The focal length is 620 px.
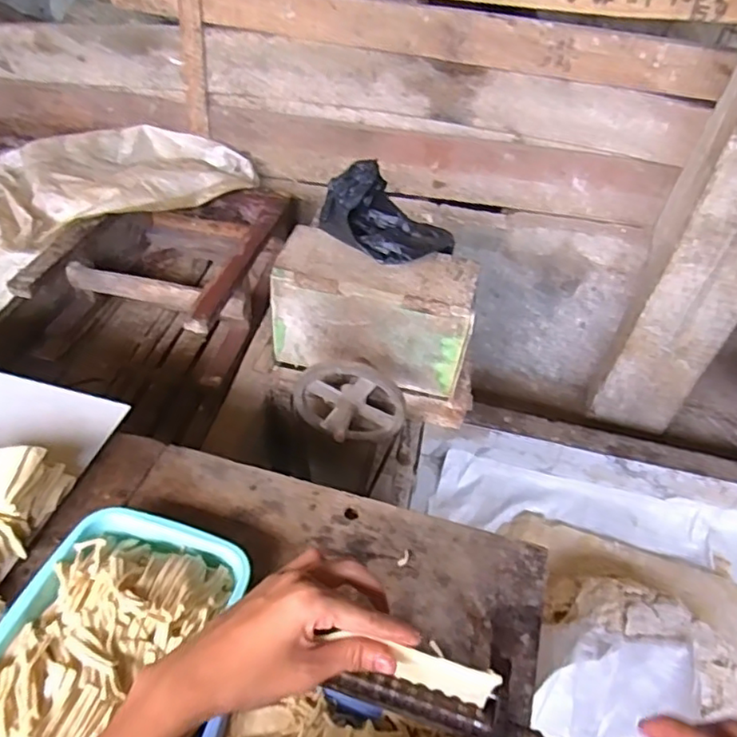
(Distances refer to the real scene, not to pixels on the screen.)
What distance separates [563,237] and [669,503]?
0.811 m

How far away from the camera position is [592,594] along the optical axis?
1.433 meters

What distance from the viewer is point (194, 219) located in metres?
1.686

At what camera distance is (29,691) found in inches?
23.37

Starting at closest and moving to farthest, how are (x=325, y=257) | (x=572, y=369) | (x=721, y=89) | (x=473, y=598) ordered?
(x=473, y=598) → (x=325, y=257) → (x=721, y=89) → (x=572, y=369)

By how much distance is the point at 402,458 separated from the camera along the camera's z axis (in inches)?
49.19

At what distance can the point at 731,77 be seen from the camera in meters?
1.416

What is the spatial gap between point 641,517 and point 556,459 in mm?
303

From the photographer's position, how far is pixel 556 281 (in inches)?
72.15

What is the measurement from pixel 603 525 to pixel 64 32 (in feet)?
6.700

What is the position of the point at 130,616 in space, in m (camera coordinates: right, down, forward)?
(-0.242, 0.252, 0.644)

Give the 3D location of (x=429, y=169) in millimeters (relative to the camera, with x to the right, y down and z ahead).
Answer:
(173, -565, 1728)

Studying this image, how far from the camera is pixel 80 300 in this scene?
1.520m

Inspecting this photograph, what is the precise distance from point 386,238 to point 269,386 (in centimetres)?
37.7

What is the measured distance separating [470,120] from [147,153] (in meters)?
0.912

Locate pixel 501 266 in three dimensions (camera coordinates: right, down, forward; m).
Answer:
(0.397, -0.305, 1.818)

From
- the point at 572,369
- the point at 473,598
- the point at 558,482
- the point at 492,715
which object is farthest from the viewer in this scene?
the point at 572,369

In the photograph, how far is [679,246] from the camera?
152.3 centimetres

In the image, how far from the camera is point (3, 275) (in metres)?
1.424

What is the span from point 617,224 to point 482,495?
866 millimetres

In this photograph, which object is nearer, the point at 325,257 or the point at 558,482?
the point at 325,257

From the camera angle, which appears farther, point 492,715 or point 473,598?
point 473,598

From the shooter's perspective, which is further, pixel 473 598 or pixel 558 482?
pixel 558 482
